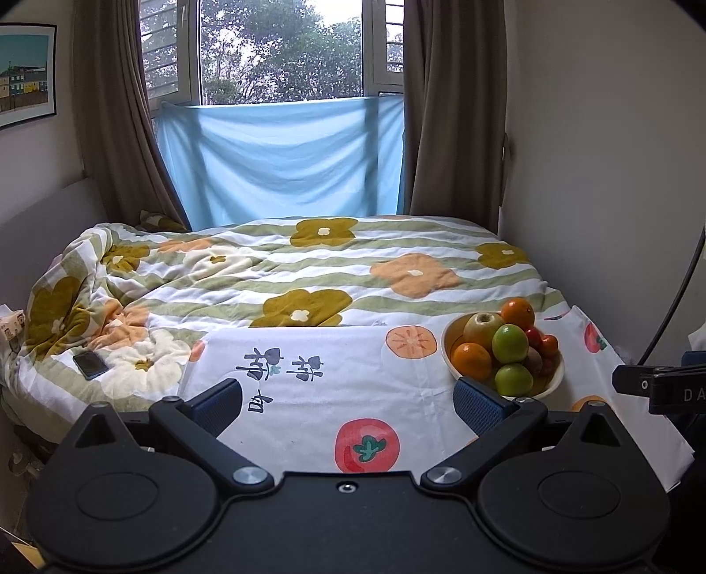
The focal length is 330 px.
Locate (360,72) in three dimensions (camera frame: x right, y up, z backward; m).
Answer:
(0.070, 1.196, -1.371)

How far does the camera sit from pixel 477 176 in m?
1.51

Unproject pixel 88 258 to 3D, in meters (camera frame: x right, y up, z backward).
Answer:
(-0.861, 0.161, -0.838)

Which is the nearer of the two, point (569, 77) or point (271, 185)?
point (569, 77)

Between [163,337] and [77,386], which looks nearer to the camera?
[77,386]

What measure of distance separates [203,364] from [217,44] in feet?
5.47

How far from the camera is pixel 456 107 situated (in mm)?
1280

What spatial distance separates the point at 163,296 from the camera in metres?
1.00

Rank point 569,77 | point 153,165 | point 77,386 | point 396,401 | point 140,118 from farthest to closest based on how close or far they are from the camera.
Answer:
point 153,165, point 140,118, point 569,77, point 77,386, point 396,401

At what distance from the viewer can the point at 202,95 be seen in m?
1.34

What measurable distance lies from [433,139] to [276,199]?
2.850 feet

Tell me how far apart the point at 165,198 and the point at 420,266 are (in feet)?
4.51

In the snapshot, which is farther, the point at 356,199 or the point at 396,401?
the point at 356,199

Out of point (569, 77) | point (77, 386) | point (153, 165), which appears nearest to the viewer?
point (77, 386)

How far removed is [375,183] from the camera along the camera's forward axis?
5.545ft

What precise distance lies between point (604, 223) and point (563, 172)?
291 mm

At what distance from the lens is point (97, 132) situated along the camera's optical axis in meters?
1.17

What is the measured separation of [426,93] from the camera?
125.2cm

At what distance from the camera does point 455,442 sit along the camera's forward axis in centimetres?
36.2

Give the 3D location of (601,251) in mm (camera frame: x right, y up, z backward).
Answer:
(878, 191, -872)

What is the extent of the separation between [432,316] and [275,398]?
1.881ft

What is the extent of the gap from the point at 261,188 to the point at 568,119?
1.50 meters

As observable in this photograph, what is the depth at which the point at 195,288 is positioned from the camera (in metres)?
1.03
